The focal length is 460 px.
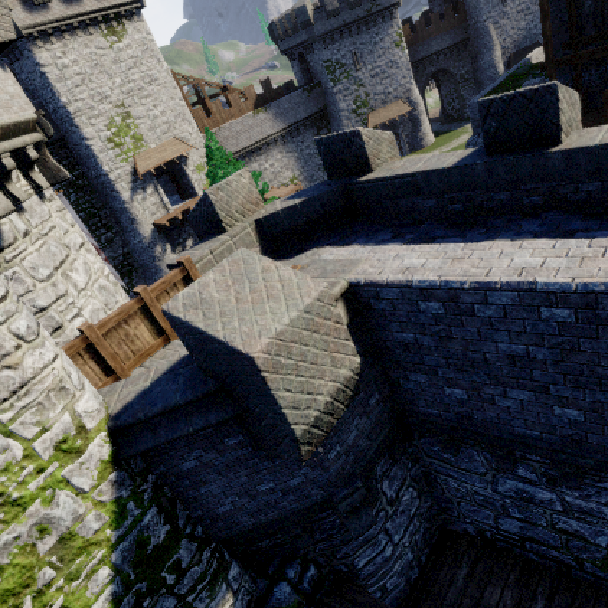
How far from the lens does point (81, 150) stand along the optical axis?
3779cm

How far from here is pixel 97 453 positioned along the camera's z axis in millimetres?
5416

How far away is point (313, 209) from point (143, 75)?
3521 centimetres

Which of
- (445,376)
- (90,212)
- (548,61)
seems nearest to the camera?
(445,376)

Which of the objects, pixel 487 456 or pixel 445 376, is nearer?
pixel 445 376

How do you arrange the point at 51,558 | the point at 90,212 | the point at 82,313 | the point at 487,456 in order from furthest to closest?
the point at 90,212, the point at 82,313, the point at 487,456, the point at 51,558

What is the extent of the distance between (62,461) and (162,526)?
164cm

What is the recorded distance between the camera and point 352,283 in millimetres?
6382

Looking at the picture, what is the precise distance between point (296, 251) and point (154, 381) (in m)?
5.93

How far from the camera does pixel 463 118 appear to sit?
59298 mm

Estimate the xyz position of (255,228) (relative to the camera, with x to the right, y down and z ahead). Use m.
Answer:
(-1.06, -1.71, 11.00)

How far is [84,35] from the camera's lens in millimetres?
36576

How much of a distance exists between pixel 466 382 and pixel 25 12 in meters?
39.4

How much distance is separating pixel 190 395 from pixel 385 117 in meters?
52.5

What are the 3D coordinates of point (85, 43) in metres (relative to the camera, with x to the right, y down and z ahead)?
(-15.46, -18.58, 36.66)

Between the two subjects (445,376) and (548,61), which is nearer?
(445,376)

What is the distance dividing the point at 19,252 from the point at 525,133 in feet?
30.8

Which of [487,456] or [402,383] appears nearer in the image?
[402,383]

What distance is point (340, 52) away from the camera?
49246mm

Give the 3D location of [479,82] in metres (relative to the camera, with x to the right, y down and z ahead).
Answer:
(21.80, -27.07, 57.06)

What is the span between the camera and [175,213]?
40199 mm

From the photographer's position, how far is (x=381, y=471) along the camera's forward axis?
26.6 ft

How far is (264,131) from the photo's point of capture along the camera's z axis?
161ft
